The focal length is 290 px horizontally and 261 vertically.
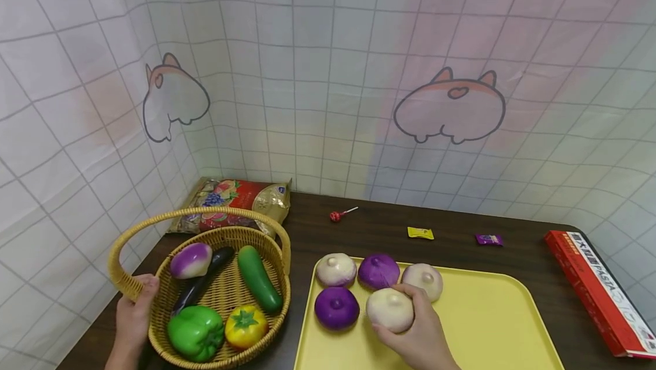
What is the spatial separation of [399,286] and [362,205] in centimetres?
32.7

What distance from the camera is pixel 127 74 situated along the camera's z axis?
46.1 centimetres

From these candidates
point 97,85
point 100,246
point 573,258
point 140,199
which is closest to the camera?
point 97,85

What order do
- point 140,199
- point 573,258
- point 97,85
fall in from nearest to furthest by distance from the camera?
point 97,85, point 140,199, point 573,258

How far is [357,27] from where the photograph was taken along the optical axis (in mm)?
496

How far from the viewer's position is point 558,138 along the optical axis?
57.9 cm

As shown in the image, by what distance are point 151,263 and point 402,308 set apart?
0.526 metres

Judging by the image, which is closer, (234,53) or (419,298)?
(419,298)

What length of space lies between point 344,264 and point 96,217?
0.432 meters

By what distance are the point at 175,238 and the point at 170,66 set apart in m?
0.417

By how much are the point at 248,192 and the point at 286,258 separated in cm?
30.7

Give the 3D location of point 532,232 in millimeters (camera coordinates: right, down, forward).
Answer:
(523, 134, 742)

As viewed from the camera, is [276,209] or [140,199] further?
[276,209]

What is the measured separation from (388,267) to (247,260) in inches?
10.81

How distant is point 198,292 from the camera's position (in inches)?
21.88

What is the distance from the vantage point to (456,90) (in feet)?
1.773

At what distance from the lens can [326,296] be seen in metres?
0.521

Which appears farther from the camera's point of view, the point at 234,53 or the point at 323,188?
the point at 323,188

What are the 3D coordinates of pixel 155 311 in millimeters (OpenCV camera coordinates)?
(-283, 229, 482)

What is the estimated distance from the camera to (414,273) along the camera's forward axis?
1.837 feet

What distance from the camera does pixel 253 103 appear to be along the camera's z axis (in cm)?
63.9

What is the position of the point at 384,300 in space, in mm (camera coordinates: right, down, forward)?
(90, 202, 464)

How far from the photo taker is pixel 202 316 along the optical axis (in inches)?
18.44
